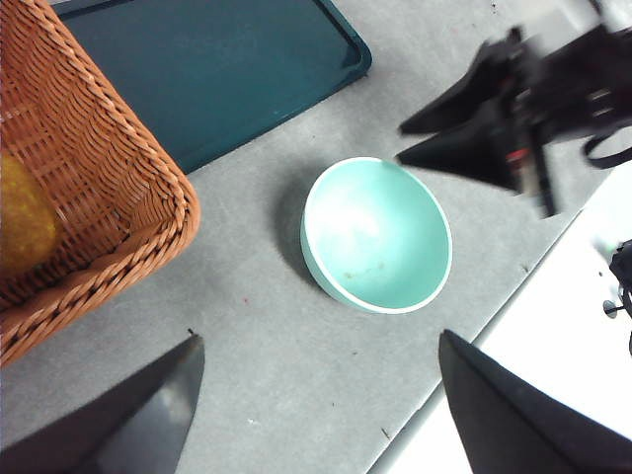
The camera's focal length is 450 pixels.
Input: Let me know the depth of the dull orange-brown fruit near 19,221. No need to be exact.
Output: 9 in
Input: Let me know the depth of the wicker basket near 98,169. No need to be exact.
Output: 12 in
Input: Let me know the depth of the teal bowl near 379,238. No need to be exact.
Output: 15 in
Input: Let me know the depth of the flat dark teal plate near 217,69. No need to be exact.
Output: 15 in
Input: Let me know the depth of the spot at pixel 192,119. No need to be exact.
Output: 14 in
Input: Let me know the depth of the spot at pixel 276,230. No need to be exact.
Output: 14 in
